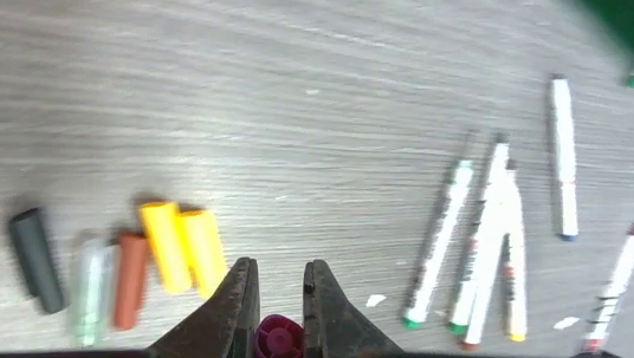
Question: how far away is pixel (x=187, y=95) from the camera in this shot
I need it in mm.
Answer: 213 mm

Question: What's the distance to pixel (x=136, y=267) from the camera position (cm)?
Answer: 20.5 cm

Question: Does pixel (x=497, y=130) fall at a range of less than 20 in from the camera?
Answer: yes

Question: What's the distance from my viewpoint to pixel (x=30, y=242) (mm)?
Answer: 180 mm

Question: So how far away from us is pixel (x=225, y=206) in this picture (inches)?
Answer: 9.2 in

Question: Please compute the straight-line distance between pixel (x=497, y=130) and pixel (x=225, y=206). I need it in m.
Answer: 0.190 m

